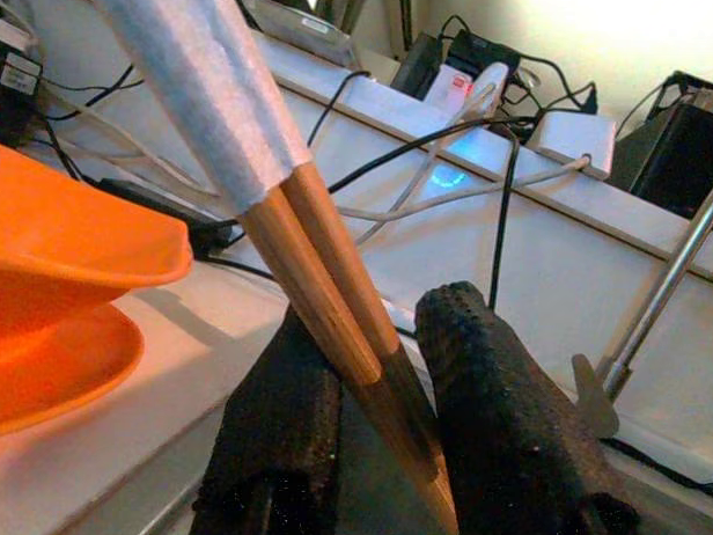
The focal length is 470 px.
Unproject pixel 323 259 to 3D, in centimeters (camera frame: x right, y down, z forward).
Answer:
(-0.5, -0.1, 6.7)

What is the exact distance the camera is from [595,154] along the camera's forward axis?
43.0cm

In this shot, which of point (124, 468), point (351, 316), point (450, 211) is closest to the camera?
point (351, 316)

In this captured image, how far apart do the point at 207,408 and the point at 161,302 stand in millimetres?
125

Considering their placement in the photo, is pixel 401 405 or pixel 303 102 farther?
pixel 303 102

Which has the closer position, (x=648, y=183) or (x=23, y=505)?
(x=23, y=505)

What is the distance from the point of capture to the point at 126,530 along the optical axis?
0.140 metres

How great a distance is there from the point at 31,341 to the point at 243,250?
1.062 ft

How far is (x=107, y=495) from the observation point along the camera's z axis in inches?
6.03

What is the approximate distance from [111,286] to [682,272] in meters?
0.452

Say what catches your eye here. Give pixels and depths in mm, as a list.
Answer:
- chopsticks (301, 229): 64 mm

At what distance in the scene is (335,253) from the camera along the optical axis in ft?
0.219

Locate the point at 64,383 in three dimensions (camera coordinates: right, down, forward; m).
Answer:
(-0.110, 0.044, 0.174)

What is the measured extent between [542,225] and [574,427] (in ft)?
1.487

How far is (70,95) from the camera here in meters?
0.550

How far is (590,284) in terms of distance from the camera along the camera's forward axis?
1.560 feet

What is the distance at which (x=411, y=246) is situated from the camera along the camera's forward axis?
498mm

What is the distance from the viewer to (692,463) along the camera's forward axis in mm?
476
